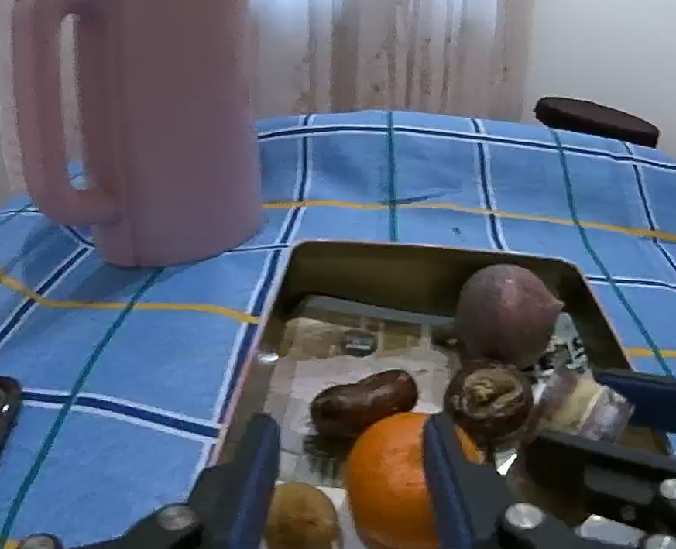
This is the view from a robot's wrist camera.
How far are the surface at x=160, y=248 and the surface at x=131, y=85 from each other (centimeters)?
Close to 10.9 centimeters.
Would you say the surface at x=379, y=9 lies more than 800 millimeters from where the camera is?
Yes
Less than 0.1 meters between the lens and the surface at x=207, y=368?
No
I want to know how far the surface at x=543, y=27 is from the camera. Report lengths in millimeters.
2144 millimeters, roughly.
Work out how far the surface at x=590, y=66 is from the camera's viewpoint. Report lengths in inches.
About 82.7 inches.
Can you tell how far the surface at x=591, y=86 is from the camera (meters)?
The depth is 2.146 meters.
